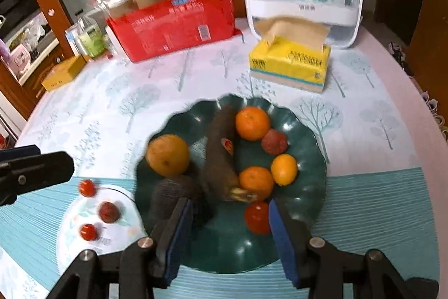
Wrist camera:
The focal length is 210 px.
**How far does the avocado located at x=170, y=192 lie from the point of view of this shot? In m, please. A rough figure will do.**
0.20 m

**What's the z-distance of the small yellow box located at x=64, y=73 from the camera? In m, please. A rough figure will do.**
0.48 m

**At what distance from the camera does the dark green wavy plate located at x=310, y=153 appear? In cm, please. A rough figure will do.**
24 cm

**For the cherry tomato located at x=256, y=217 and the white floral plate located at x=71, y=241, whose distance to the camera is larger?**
The white floral plate

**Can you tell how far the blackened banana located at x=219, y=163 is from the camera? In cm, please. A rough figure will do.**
23 cm

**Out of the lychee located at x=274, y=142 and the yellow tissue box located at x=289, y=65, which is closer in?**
The lychee

